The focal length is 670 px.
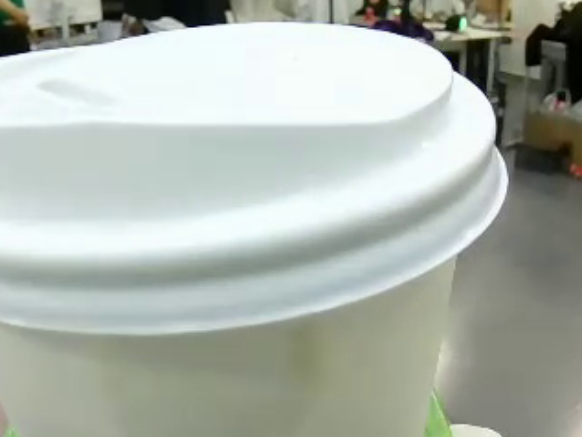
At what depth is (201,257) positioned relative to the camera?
0.064 meters

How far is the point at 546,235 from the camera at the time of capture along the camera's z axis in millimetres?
3399

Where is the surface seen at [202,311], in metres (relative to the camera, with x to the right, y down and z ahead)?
(-0.008, 0.009, 0.064)

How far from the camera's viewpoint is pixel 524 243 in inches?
131.28

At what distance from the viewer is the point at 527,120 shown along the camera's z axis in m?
4.771

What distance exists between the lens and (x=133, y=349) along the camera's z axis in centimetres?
7.0

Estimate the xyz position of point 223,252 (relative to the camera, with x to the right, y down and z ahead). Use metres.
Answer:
(-0.006, 0.003, 0.064)

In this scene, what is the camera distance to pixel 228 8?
10.079ft

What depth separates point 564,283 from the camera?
2919mm

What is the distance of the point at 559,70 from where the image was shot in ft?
14.064

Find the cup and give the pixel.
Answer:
(206, 287)
